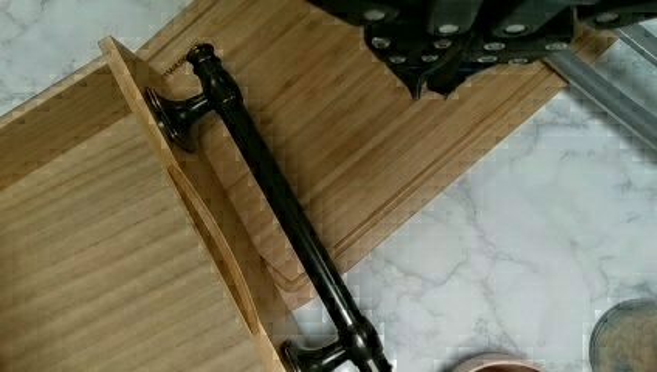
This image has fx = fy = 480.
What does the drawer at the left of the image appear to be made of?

Wood

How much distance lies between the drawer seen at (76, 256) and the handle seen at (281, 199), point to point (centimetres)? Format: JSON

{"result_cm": 21}

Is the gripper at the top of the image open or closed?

The gripper appears to be closed or nearly closed.

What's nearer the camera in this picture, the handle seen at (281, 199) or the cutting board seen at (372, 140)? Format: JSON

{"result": "handle"}

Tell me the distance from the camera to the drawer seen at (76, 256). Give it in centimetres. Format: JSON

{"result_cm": 43}

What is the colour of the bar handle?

The bar handle is black.

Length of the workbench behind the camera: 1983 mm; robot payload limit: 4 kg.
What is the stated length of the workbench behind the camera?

1983 mm

